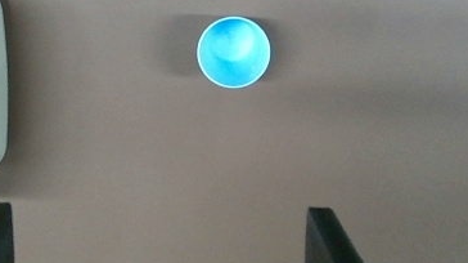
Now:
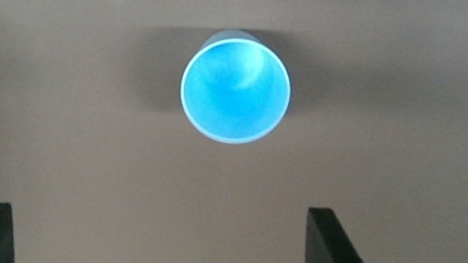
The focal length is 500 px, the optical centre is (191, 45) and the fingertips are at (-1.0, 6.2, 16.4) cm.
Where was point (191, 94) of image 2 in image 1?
[204, 54]
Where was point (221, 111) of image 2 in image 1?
[224, 66]
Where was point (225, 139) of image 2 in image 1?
[226, 86]
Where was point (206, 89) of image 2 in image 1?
[214, 51]
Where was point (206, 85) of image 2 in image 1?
[214, 48]
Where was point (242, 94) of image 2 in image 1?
[238, 55]
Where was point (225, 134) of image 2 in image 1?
[226, 82]
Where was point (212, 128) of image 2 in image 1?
[217, 77]
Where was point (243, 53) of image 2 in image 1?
[239, 27]
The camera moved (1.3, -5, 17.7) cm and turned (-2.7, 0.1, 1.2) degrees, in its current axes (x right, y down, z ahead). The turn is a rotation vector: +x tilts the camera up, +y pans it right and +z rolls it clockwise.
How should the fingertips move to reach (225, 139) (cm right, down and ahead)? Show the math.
Match in image 1: (226, 86)
Lens distortion: small
Corrected for the turn = (226, 86) rotated by (2.7, -0.1, -1.2) degrees = (226, 62)
Parallax in y = 62 - 139 = -77 px
Pixels from centre = 62 - 45 = 17 px
Depth = (focal length * move down - pixels from centre * move ahead) / parallax = (500 * (-5) - 17 * 17.7) / (-77) = (-2500 - 300.9) / (-77) = -2800.9 / (-77) = 36.4 cm
Right of the camera = (x - centre x) * depth / focal length = (225 - 191) * 36.4 / 500 = 2.5 cm
Down from the camera = (y - centre y) * depth / focal length = (139 - 45) * 36.4 / 500 = 6.8 cm
Offset = (right, down, depth) - fingertips = (2.5, 6.8, 36.4) - (-1.0, 6.2, 16.4) = (3.5, 0.6, 20.0) cm
Is that point where the fingertips would close? no
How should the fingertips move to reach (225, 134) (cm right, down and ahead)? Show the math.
Match in image 1: (226, 82)
Lens distortion: small
Corrected for the turn = (226, 82) rotated by (2.7, -0.1, -1.2) degrees = (226, 58)
Parallax in y = 58 - 134 = -76 px
Pixels from centre = 58 - 45 = 13 px
Depth = (focal length * move down - pixels from centre * move ahead) / parallax = (500 * (-5) - 13 * 17.7) / (-76) = (-2500 - 230.1) / (-76) = -2730.1 / (-76) = 35.9 cm
Right of the camera = (x - centre x) * depth / focal length = (225 - 191) * 35.9 / 500 = 2.4 cm
Down from the camera = (y - centre y) * depth / focal length = (134 - 45) * 35.9 / 500 = 6.4 cm
Offset = (right, down, depth) - fingertips = (2.4, 6.4, 35.9) - (-1.0, 6.2, 16.4) = (3.4, 0.2, 19.5) cm
Is that point where the fingertips would close? no
